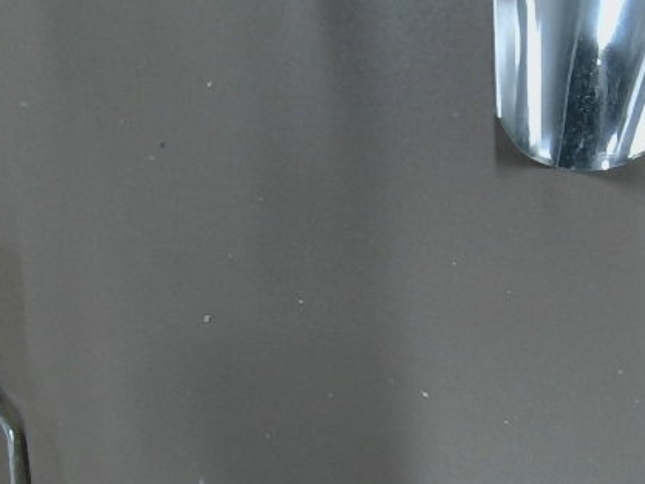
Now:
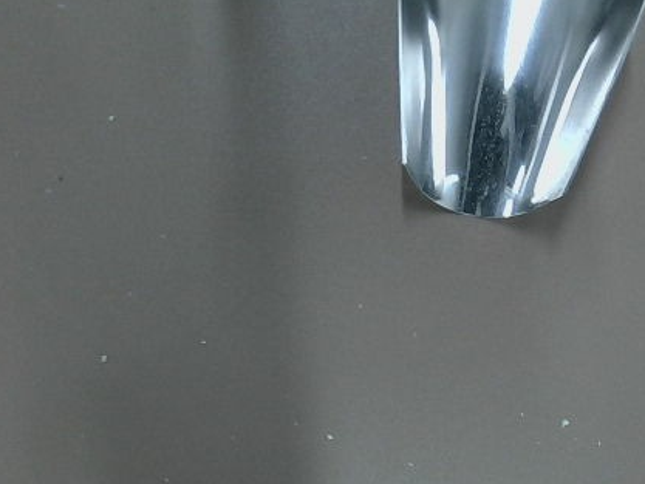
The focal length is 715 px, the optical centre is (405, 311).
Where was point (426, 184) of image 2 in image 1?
[520, 138]
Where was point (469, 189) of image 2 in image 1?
[564, 142]
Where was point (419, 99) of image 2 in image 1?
[514, 53]
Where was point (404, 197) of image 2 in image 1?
[497, 152]
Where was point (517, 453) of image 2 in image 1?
[614, 411]
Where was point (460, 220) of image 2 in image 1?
[554, 175]
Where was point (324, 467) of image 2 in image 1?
[419, 424]
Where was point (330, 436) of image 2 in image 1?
[425, 394]
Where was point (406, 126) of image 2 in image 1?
[500, 79]
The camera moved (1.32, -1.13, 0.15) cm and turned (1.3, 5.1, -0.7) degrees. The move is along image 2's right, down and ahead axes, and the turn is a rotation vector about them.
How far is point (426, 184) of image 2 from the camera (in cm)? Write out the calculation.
Same point in image 1: (520, 138)
Lens distortion: small
Without the rotation = (520, 138) rotated by (-1.3, -5.1, 0.7) degrees = (457, 158)
Disparity in x = 457 - 426 = 31 px
Pixels from centre = 457 - 405 = 52 px
Depth = (focal length * move right - pixels from centre * move ahead) / disparity = (715 * 1.32 - 52 * 0.15) / 31 = (943.8 - 7.8) / 31 = 936 / 31 = 30.2 cm
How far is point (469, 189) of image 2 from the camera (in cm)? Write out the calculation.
Same point in image 1: (564, 142)
Lens distortion: small
Without the rotation = (564, 142) rotated by (-1.3, -5.1, 0.7) degrees = (500, 163)
Disparity in x = 500 - 469 = 31 px
Pixels from centre = 500 - 405 = 95 px
Depth = (focal length * move right - pixels from centre * move ahead) / disparity = (715 * 1.32 - 95 * 0.15) / 31 = (943.8 - 14.25) / 31 = 929.55 / 31 = 30.0 cm
